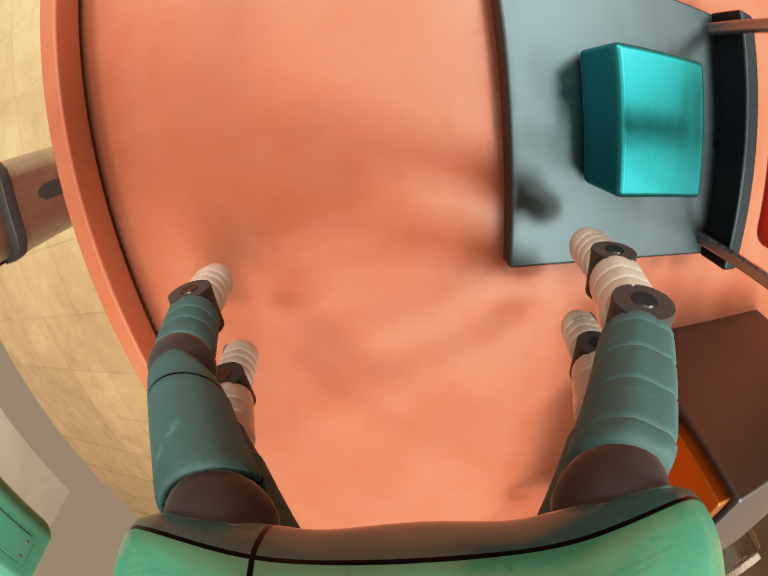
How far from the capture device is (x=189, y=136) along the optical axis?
0.463ft

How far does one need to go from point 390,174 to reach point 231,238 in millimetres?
85

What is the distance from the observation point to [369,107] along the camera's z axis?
0.137 m

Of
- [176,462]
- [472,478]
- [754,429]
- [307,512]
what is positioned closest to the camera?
[176,462]

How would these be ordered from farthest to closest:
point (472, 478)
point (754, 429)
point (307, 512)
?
point (307, 512) > point (472, 478) > point (754, 429)

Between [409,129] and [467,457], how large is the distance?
0.744 ft

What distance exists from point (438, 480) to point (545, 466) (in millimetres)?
93

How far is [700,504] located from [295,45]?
0.180 m

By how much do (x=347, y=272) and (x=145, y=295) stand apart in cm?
12.8

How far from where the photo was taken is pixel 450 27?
0.119 metres

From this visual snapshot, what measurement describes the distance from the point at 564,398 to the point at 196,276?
23.0 centimetres

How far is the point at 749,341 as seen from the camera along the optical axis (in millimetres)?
152

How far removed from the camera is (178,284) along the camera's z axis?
0.178m

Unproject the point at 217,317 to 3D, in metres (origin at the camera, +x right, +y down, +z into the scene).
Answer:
(-0.053, 0.009, 0.104)

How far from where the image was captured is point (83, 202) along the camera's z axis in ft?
0.430

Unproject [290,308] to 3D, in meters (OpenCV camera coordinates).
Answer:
(-0.050, 0.011, 0.184)

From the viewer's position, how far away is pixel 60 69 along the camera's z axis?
0.098m

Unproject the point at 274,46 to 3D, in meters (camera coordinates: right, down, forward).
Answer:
(-0.047, -0.104, 0.124)

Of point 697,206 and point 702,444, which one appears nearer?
point 702,444

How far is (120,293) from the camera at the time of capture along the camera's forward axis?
0.160 metres

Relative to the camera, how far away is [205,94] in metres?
0.132

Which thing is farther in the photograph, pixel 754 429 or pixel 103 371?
pixel 103 371
